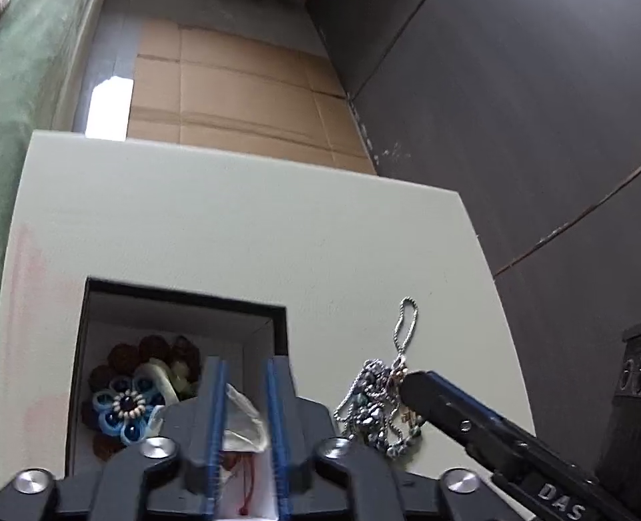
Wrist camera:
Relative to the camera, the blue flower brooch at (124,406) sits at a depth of 166 mm.
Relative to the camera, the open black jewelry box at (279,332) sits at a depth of 209 mm.
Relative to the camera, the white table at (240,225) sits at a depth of 293 mm.
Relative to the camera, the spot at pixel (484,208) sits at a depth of 825 mm.
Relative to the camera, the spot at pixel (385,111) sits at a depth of 1119 mm.
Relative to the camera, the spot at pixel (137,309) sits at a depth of 192 mm.
